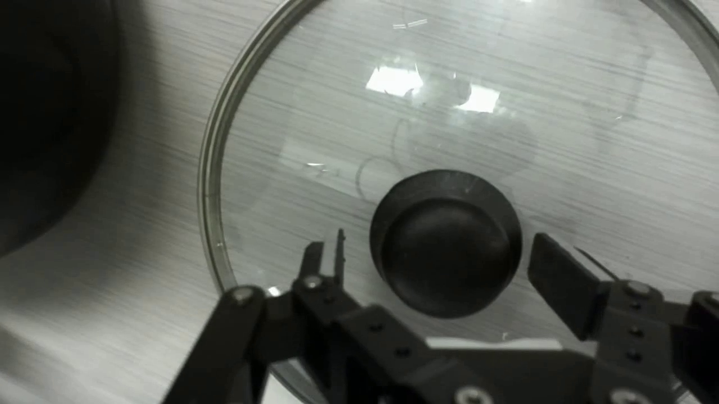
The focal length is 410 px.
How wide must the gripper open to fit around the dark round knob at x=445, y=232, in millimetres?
about 55 millimetres
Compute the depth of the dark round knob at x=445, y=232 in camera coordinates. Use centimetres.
about 14.4 centimetres
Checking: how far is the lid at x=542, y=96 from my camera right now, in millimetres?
about 176 millimetres
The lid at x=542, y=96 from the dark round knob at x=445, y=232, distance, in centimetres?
about 8.0 centimetres
